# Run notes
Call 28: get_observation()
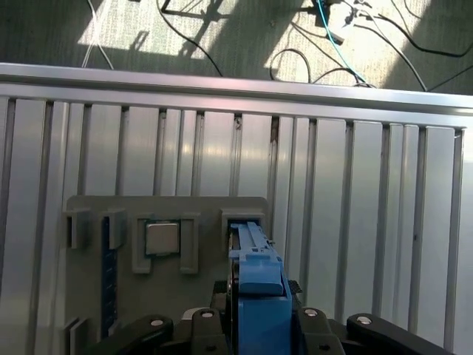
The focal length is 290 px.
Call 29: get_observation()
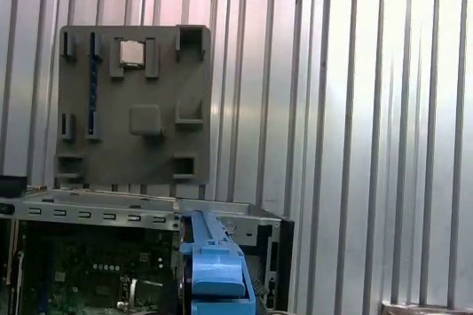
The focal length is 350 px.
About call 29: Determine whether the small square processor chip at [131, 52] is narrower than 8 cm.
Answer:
Yes
